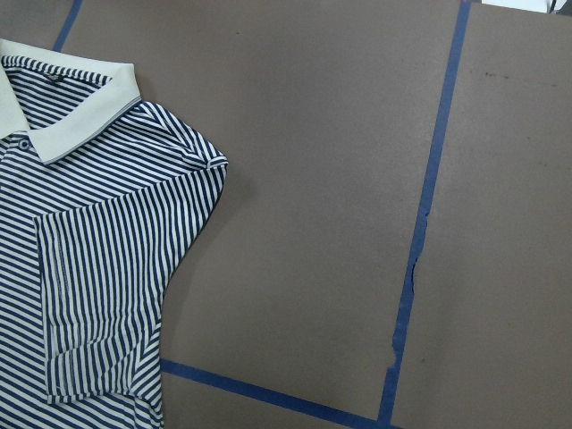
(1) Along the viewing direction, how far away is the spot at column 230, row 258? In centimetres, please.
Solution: 36.3
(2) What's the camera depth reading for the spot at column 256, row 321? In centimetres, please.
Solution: 34.6
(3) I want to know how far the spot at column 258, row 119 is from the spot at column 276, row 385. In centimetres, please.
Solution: 23.8
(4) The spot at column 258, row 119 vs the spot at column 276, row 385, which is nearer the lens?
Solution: spot at column 276, row 385
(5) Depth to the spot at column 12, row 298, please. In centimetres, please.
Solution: 36.2
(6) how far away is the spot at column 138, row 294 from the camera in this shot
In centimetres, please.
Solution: 35.1
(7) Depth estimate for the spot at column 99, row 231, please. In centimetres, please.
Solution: 37.8
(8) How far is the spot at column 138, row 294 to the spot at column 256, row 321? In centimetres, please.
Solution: 10.3
